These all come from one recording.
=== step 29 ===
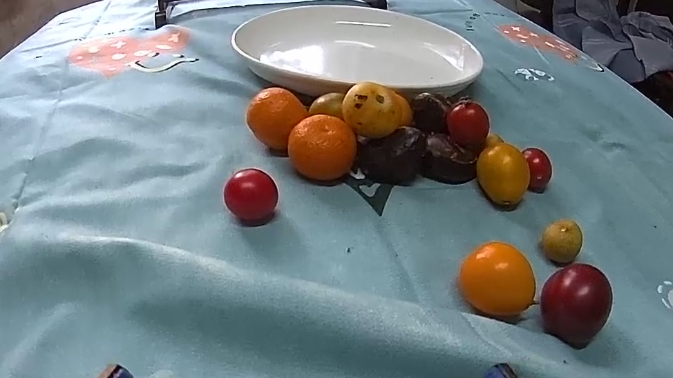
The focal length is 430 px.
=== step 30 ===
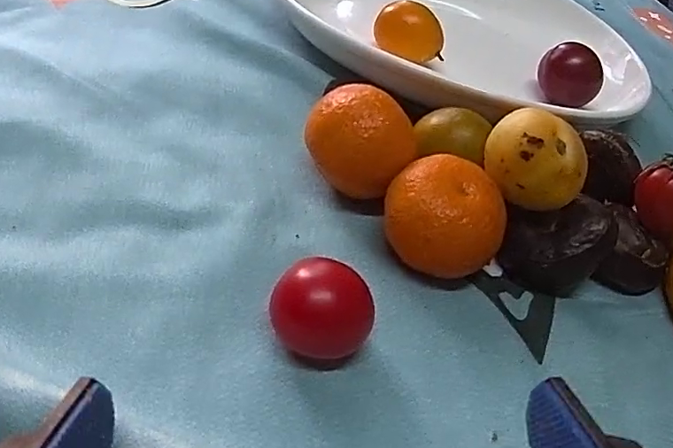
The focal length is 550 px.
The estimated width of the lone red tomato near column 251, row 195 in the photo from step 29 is 3.4 centimeters.
